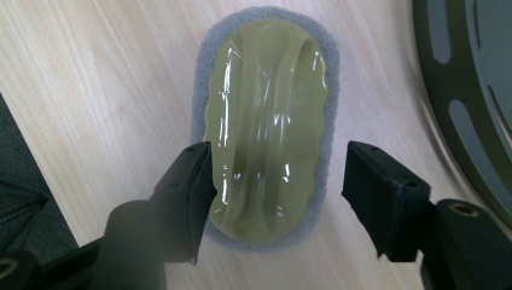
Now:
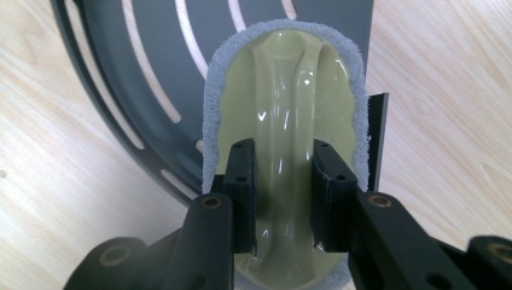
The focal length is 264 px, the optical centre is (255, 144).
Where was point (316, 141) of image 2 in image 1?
moved
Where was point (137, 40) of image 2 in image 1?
out of view
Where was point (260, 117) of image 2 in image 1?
moved
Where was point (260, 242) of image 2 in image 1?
moved
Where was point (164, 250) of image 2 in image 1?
on the gripper
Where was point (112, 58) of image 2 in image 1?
out of view
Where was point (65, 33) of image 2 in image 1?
out of view
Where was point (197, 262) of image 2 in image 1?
on the gripper
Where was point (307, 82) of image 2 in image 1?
moved
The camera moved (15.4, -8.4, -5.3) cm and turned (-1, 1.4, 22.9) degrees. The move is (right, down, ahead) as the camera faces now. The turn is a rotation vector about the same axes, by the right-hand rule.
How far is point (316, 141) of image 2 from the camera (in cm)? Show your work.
Same point in image 1: it moved, so can't triangulate
Depth ≈ 10.3 cm
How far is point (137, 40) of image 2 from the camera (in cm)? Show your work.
Same point in image 1: out of view, so can't triangulate
Depth ≈ 20.1 cm
